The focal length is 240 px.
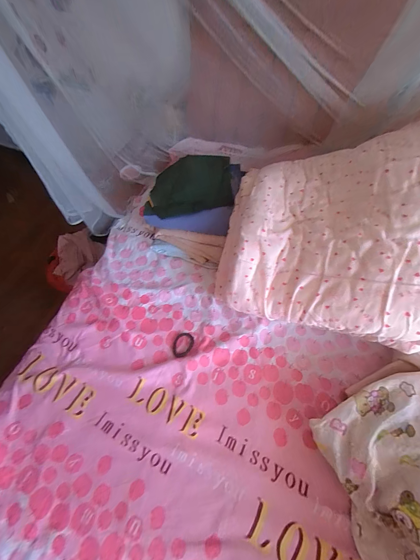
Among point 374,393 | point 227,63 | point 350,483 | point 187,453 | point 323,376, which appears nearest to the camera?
point 350,483

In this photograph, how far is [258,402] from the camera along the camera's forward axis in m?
0.552

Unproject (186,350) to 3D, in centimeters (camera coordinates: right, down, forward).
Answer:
(-6.0, 18.3, 61.9)

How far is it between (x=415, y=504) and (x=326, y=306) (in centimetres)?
31.3

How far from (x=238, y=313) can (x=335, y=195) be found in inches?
14.57

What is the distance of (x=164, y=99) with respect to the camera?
104.1 centimetres

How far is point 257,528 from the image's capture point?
45.1 centimetres

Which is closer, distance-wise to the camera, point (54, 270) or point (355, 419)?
point (355, 419)

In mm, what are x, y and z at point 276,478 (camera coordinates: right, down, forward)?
(134, 402, 481)

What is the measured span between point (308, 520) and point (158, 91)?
1.428 meters

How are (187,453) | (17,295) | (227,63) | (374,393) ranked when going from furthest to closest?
(17,295) → (227,63) → (187,453) → (374,393)

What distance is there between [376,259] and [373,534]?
1.598ft

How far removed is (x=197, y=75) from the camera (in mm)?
839

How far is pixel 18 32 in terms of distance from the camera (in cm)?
57.6

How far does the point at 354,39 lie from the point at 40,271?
2.038m

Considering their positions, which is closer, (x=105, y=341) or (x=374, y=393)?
(x=374, y=393)

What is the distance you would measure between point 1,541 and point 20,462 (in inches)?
4.91

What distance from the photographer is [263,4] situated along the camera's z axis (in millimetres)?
563

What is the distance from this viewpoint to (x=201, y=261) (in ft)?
2.422

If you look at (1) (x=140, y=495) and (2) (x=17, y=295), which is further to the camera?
(2) (x=17, y=295)

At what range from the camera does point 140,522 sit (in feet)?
1.522

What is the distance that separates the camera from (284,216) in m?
0.589

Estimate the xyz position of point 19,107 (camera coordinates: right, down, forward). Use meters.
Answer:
(-0.500, -0.455, 0.624)
